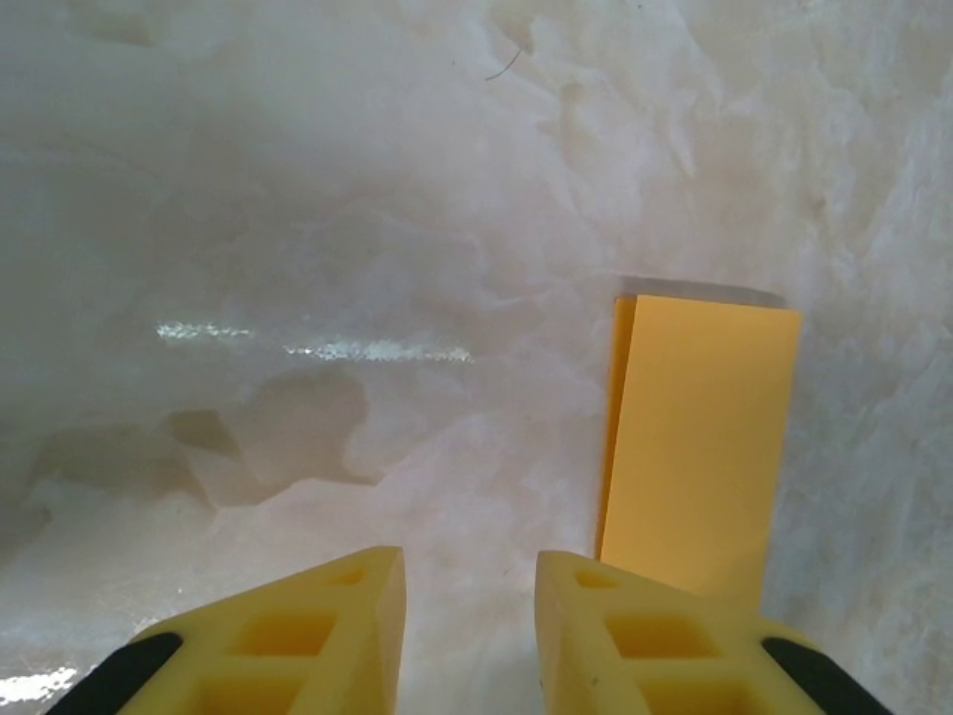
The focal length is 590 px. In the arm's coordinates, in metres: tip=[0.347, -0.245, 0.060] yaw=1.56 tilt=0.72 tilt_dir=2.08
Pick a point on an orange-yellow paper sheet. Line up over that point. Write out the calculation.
Orange-yellow paper sheet: pixel (703, 371)
Going straight down, the gripper lands at: (343, 493)
Error right in the image: about 0.125 m
Error up in the image: about 0.019 m
Image right, in the arm's axes = (cos(yaw), sin(yaw)) = (cos(1.56), sin(1.56)) = (0.011, 1.000)
Image up, in the arm's axes = (-sin(yaw), cos(yaw)) = (-1.000, 0.011)
Move = error right * image right + error up * image up = 0.125 * (0.011, 1.000) + 0.019 * (-1.000, 0.011) = (-0.018, 0.125) m
New position = tip + move = (0.347, -0.245) + (-0.018, 0.125) = (0.329, -0.120) m
Length of the move = sqrt((-0.018)^2 + 0.125^2) = 0.126 m
Lined up to begin with (within 0.02 m)? 0.126 >= 0.02, so no
